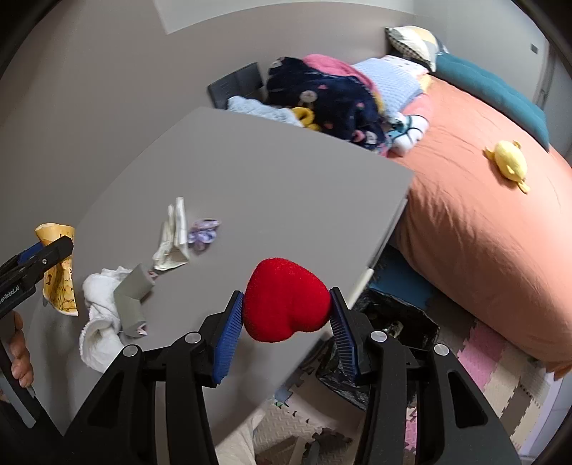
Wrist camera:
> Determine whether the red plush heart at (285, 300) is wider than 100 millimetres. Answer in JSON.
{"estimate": false}
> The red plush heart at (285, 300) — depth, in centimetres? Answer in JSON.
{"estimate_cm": 10.5}
